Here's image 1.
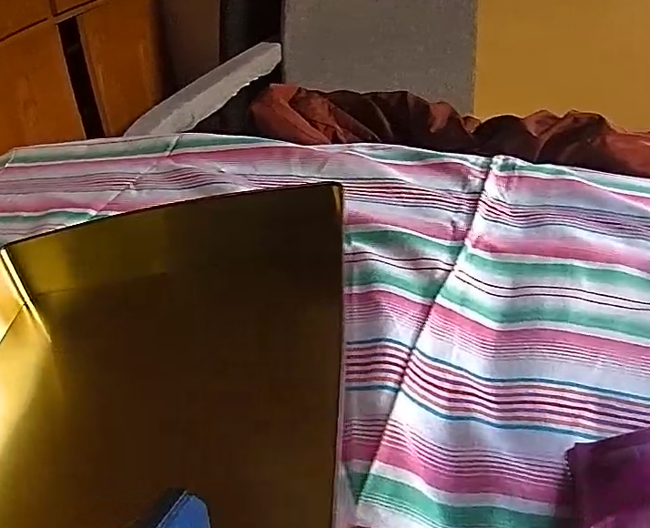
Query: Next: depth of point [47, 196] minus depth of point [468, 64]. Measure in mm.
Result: -331
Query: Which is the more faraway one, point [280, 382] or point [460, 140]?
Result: point [460, 140]
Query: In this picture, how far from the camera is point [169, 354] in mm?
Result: 325
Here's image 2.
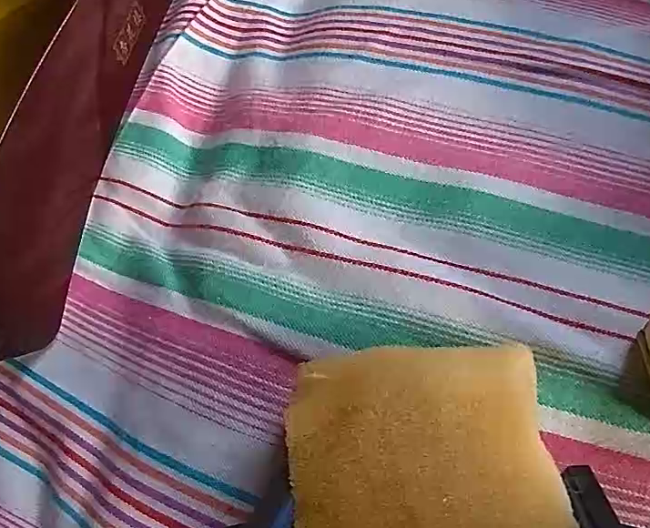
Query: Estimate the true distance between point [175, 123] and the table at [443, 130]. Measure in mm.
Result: 105
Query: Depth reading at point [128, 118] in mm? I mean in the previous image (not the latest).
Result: 1306
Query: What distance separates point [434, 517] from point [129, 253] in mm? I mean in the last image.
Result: 141
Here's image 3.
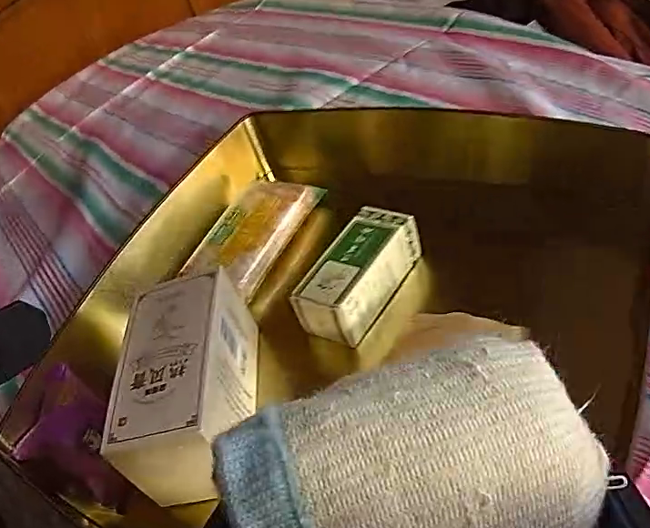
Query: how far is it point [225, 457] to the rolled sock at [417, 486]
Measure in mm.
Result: 35
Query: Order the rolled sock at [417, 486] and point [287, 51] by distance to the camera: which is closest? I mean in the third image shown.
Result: rolled sock at [417, 486]
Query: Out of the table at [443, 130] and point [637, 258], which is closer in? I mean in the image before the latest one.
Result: point [637, 258]
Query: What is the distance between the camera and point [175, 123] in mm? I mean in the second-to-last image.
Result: 212
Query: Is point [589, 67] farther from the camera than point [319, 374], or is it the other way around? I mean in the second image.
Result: point [589, 67]
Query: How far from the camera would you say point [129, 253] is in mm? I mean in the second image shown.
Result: 191
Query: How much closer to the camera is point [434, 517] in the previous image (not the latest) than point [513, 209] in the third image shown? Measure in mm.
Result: 217
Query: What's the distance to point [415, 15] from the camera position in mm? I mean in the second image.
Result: 204
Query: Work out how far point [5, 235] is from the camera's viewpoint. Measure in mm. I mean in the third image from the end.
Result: 530
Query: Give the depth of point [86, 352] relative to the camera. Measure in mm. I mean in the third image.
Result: 296
